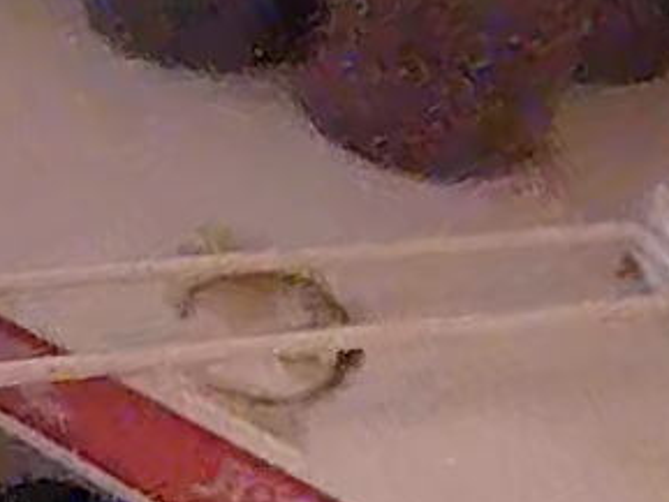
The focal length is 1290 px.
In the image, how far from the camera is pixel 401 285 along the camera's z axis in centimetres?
34.8

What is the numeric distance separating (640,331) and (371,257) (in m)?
0.07

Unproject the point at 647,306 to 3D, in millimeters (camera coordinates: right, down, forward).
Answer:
(79, 15, 346)

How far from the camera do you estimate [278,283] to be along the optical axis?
1.143 feet

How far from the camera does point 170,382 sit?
310 mm

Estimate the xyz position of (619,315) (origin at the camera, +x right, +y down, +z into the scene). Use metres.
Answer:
(0.072, 0.017, 0.344)

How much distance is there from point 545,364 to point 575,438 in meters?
0.02

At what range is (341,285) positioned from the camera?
1.143 ft

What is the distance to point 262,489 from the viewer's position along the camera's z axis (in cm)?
31.2

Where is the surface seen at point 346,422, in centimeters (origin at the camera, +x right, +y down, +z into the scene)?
(0.3, 4.3, 32.4)

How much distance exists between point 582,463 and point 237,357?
0.09 metres

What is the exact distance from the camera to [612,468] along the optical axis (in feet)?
1.07

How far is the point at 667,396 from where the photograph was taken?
33.6 cm

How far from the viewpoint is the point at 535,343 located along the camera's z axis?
0.34 metres

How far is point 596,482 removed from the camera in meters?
0.32
